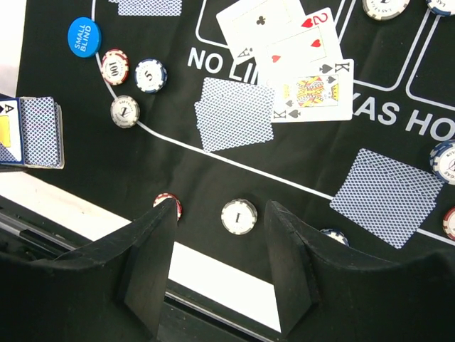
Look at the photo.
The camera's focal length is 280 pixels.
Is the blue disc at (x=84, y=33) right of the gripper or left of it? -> Left
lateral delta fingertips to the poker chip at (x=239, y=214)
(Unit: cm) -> 1.8 centimetres right
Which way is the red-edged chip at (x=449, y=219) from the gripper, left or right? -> Right
